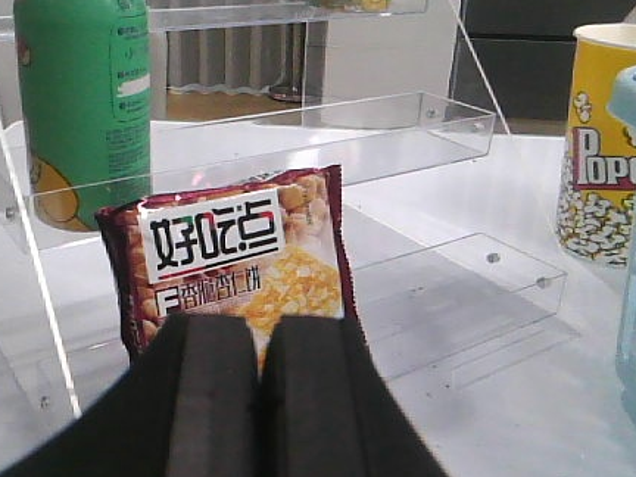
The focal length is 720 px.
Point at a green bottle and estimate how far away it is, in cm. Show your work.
Position in the image: (80, 11)
Edges: (17, 58), (148, 51)
Span in pixels = √((148 − 17)² + (58 − 51)²) = 131 px
True span ≈ 6.3 cm
Distance from the camera = focal length × true span / span in pixels = 720 × 6.3 / 131 = 34.6 cm
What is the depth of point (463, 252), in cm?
60.0
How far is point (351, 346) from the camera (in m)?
0.11
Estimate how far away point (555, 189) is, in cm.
74.5
